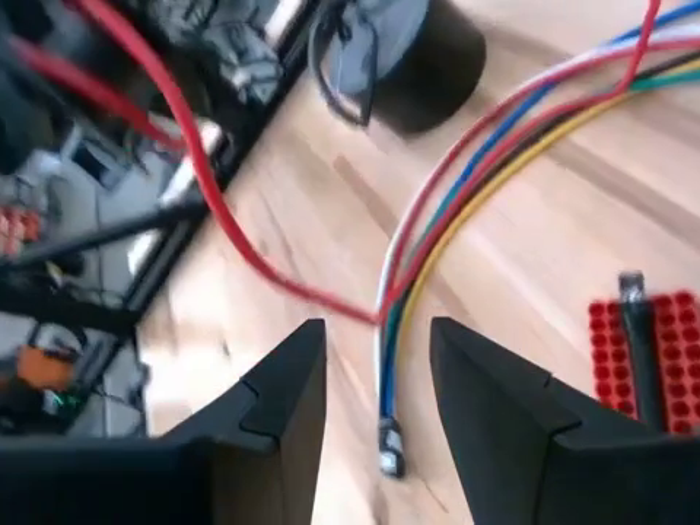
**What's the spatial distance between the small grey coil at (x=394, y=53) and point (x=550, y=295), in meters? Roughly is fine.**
0.19 meters.

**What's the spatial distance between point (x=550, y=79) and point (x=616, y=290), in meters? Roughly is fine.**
0.15 meters.

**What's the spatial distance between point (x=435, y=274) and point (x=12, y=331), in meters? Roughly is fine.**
3.85 meters.

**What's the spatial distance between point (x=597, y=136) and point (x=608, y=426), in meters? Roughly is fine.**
0.27 meters.

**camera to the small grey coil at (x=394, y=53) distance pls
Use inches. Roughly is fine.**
13 inches.

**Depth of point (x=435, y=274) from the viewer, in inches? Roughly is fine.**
13 inches.

